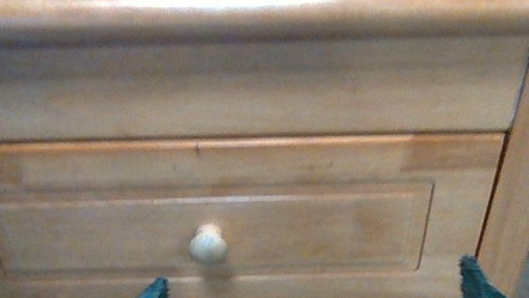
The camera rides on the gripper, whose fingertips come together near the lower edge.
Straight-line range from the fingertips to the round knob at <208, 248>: 26.8 centimeters.
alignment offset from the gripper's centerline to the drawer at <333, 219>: Right: 3.8 centimeters, down: 14.5 centimeters.
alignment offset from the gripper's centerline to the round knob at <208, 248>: Left: 4.4 centimeters, down: 15.7 centimeters.
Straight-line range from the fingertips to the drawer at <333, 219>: 27.1 centimeters.
